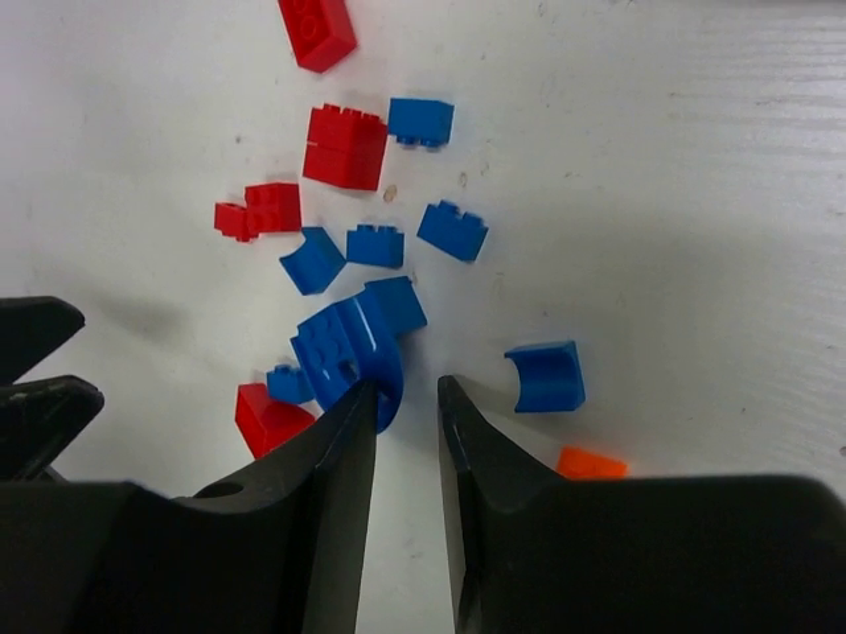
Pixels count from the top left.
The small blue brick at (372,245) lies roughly 4.3 cm from the fingertips.
